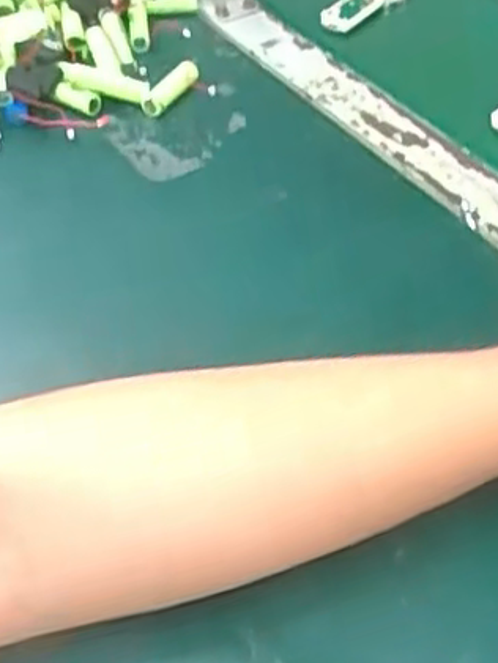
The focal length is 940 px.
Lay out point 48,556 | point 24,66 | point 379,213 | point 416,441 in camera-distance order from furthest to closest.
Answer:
point 24,66 > point 379,213 > point 416,441 > point 48,556

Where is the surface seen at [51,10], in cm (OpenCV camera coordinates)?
(-13.6, -22.2, 63.8)

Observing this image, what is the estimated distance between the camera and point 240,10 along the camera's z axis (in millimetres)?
691

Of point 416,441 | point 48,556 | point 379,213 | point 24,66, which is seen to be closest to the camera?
point 48,556

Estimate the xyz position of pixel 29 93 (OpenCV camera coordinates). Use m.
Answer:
(-0.137, -0.149, 0.582)

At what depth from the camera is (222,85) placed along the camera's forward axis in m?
0.610

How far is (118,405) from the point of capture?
356mm

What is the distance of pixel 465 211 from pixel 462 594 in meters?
0.235

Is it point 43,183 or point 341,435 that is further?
point 43,183

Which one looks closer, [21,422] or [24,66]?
[21,422]

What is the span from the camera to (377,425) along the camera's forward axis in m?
0.361

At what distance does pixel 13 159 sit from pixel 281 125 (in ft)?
0.545

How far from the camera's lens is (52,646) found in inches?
13.70

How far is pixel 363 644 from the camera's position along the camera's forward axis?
0.350 metres

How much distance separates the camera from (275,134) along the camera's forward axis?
582 millimetres

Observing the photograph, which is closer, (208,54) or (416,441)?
(416,441)

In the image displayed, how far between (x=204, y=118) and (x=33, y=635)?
0.342 m

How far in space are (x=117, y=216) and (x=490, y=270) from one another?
21.2 centimetres

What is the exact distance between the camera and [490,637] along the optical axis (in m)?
0.354

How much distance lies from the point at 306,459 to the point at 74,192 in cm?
26.2

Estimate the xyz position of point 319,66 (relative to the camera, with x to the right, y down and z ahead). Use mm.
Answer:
(49, -184, 640)

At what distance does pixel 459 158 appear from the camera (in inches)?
22.62
